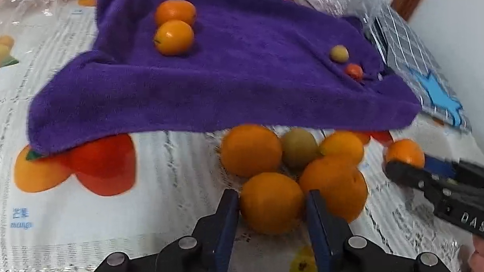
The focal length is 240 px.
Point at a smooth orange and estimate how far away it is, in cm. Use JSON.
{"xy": [272, 200], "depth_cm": 11.1}
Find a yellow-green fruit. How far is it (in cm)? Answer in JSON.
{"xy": [299, 143], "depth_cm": 15.7}
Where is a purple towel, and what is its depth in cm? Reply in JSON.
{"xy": [257, 64], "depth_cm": 22.8}
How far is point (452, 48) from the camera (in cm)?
51.2
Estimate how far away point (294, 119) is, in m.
0.184
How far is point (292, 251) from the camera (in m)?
0.124
